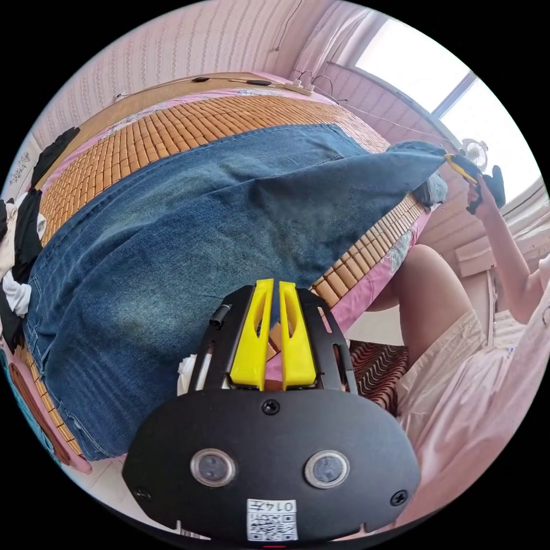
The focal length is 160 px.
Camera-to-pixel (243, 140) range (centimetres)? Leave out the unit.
30.7
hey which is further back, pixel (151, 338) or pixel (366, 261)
pixel (366, 261)
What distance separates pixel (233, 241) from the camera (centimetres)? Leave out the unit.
22.7
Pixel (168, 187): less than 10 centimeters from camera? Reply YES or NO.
NO
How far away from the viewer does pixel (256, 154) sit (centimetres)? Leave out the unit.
30.3
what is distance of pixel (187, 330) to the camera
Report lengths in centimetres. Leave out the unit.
17.2
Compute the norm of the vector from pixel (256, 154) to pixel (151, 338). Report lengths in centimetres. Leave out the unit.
40.4
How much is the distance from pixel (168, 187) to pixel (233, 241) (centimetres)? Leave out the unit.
17.5
